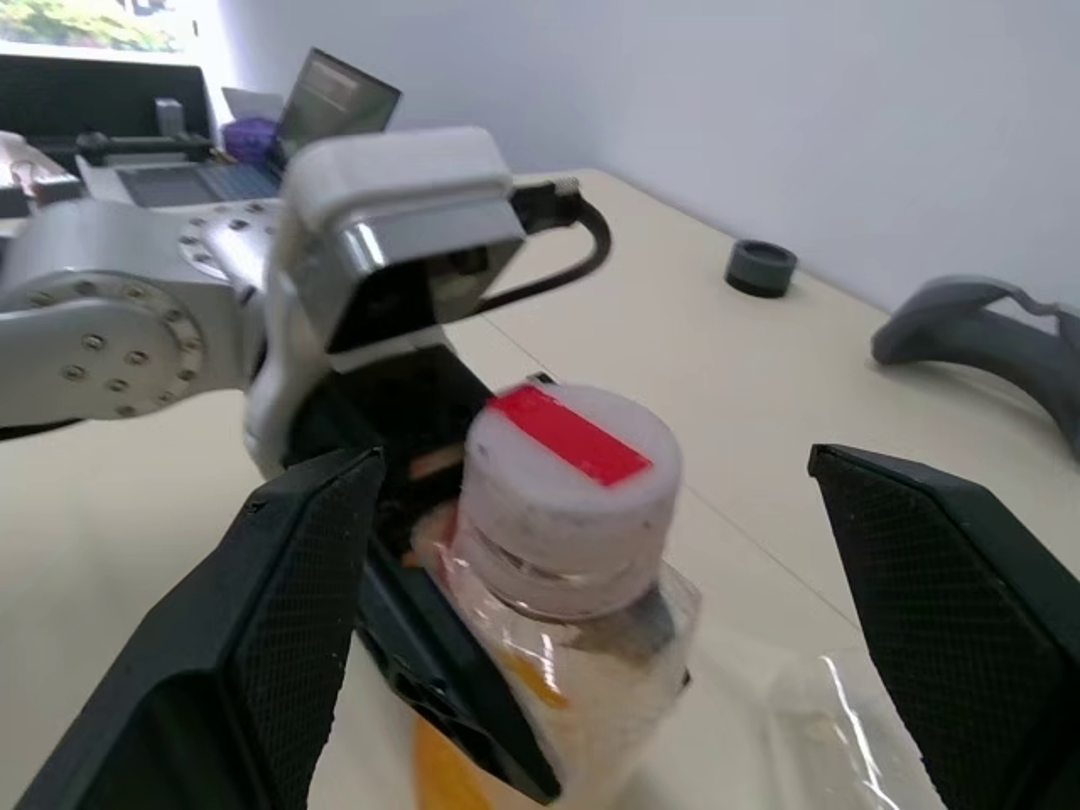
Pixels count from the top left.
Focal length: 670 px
breadth of the white cap near [564, 540]:
0.035 m
the white cap near [564, 540] camera distance:
0.104 m
